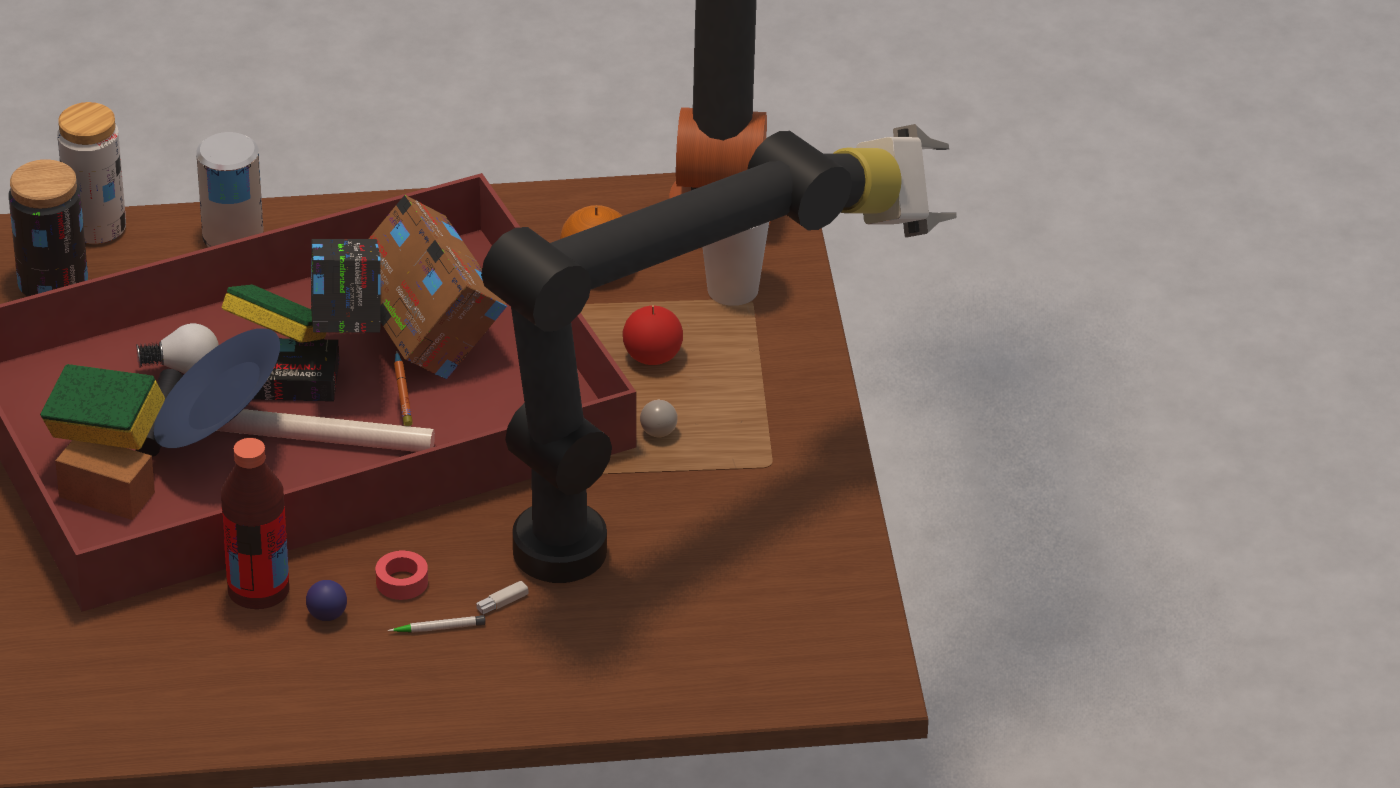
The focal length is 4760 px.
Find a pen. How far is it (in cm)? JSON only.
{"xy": [403, 391], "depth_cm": 488.4}
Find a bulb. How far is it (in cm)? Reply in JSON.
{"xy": [179, 348], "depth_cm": 493.1}
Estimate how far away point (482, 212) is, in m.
5.136
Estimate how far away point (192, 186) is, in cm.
663.3
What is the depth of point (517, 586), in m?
4.710
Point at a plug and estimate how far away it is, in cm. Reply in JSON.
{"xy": [503, 597], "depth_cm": 469.8}
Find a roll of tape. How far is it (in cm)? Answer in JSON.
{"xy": [398, 565], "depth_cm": 473.7}
